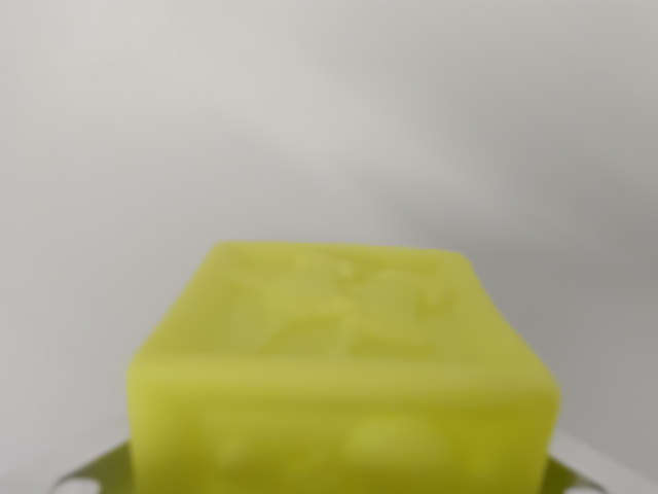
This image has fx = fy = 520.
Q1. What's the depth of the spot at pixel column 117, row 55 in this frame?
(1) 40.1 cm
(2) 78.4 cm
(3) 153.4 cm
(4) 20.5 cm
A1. (4) 20.5 cm

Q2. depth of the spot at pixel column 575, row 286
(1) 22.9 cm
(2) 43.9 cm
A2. (1) 22.9 cm

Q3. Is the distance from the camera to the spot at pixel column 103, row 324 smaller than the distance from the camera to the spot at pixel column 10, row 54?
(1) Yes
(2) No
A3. (2) No

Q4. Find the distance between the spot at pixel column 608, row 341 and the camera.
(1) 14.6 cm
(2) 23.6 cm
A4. (2) 23.6 cm

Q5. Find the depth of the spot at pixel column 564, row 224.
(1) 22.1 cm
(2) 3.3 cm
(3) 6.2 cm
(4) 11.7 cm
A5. (1) 22.1 cm

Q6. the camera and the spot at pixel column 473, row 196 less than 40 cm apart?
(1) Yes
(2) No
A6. (1) Yes

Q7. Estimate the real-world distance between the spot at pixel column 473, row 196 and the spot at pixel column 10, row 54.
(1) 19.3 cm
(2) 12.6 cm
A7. (1) 19.3 cm

